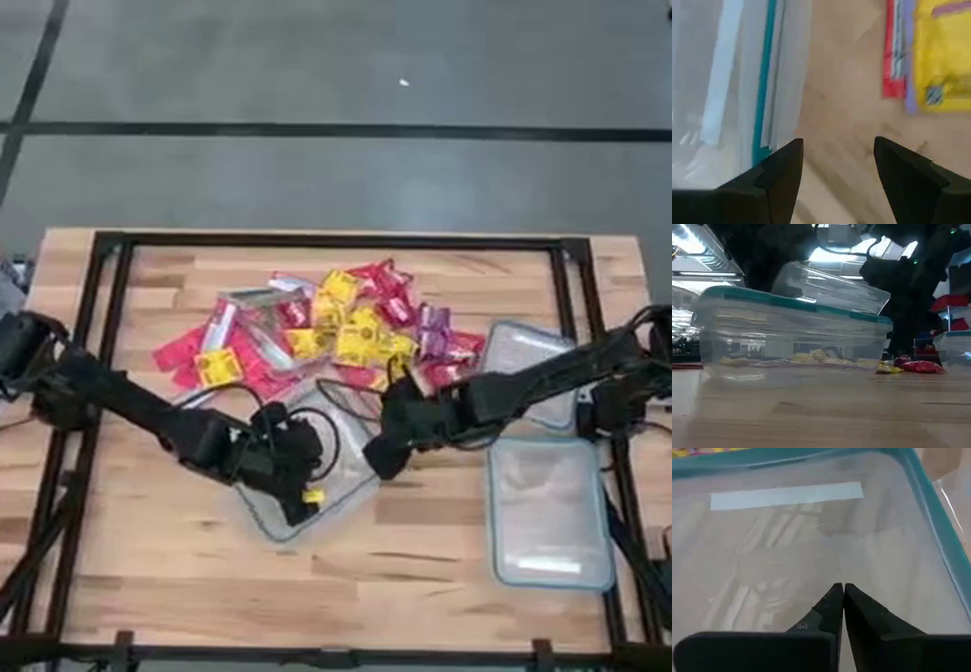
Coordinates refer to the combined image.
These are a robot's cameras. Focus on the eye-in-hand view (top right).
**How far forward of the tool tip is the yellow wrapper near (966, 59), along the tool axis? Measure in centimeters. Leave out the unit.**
2.8

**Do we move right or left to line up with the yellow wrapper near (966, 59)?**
right

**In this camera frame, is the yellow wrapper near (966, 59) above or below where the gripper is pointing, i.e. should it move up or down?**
up

